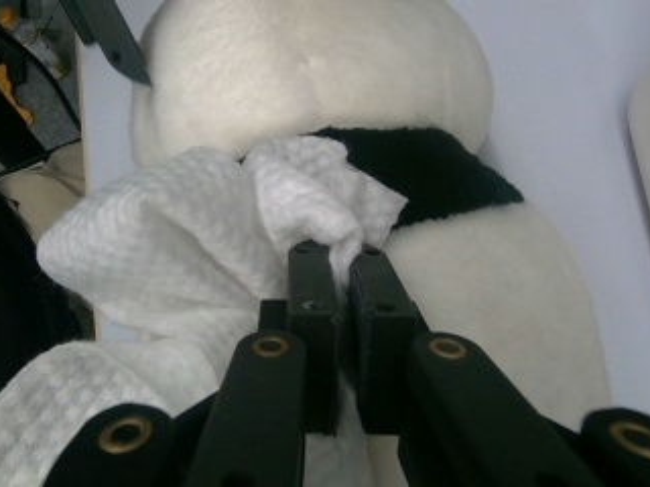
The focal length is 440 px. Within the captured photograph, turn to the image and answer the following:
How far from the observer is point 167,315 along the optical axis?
113 mm

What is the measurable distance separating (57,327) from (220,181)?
286 mm

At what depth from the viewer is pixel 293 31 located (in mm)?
135

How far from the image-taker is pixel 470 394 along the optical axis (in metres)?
0.062

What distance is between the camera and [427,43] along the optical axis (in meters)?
0.146

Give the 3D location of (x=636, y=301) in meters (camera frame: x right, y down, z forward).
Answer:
(0.142, 0.027, 0.214)

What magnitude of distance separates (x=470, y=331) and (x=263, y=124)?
0.247 feet

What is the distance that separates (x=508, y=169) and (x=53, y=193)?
340 mm

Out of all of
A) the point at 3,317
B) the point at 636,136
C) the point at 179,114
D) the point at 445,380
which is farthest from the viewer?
the point at 3,317

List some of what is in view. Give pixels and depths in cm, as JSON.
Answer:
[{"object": "white textured wipe", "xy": [163, 244], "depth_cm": 9.8}]

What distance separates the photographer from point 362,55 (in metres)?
0.138

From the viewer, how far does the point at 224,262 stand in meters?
0.111

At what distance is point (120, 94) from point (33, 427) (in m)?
0.238

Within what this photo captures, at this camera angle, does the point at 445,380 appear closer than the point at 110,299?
Yes

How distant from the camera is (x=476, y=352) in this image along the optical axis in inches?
2.83

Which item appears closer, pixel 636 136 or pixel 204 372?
pixel 204 372

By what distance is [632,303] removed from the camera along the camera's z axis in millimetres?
214

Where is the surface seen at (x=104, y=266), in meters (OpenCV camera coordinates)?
(-0.052, 0.005, 0.100)
